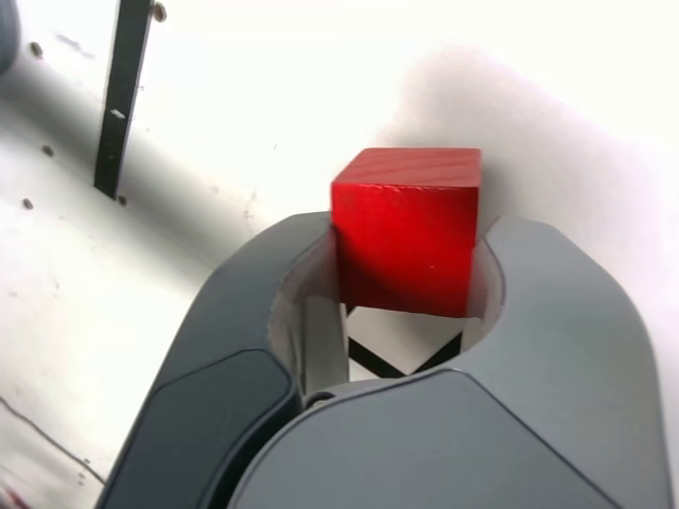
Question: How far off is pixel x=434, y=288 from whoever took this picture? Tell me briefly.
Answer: It's 11.7 cm away.

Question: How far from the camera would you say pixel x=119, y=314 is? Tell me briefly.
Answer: Approximately 37.4 cm.

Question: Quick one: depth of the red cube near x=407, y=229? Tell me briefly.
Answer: It's roughly 11.2 cm from the lens.

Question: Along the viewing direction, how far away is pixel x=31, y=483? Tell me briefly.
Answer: Its depth is about 70.7 cm.

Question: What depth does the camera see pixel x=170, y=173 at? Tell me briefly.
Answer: I'd say 27.3 cm.

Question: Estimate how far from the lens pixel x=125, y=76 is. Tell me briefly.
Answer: Close to 24.7 cm.

